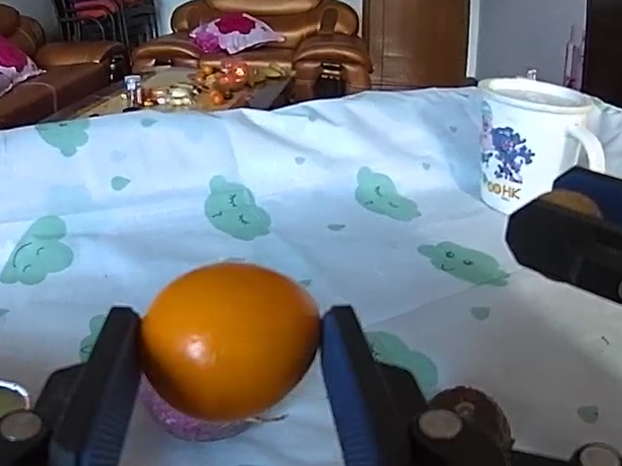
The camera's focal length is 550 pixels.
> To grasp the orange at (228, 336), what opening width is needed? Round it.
around 4 cm
